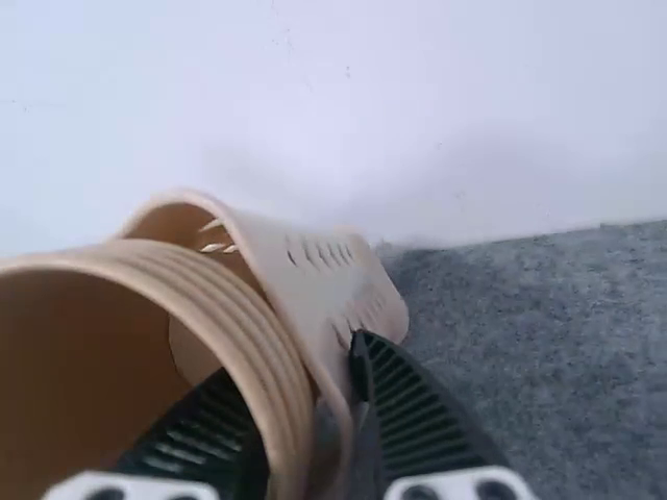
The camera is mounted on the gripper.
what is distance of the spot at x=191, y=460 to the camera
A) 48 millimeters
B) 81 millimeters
B
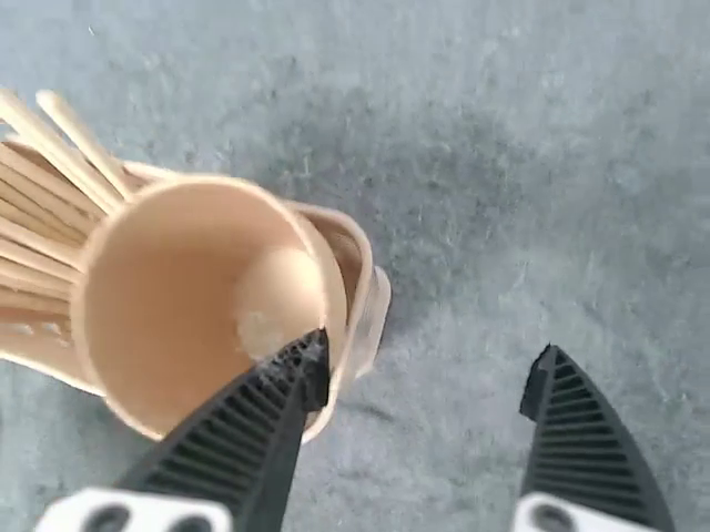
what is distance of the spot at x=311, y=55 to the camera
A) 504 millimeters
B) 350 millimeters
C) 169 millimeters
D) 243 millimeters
B
